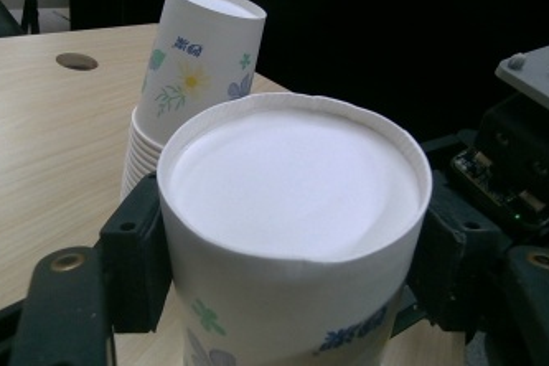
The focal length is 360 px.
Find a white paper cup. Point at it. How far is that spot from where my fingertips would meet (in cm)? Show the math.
Where the fingertips would meet: pixel (279, 192), depth ≈ 11.4 cm
White paper cup: pixel (198, 76), depth ≈ 18.6 cm
Forward = object depth − fingertip depth = 18.6 − 11.4 = 7.2 cm
Right of the fingertips ≈ -3.6 cm
Down from the fingertips ≈ -5.5 cm
Total distance = √(forward² + right² + down²) = √(7.2² + (-3.6)² + (-5.5)²) = 9.7 cm
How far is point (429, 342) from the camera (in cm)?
28.4
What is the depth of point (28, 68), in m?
0.414
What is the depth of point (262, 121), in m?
0.094
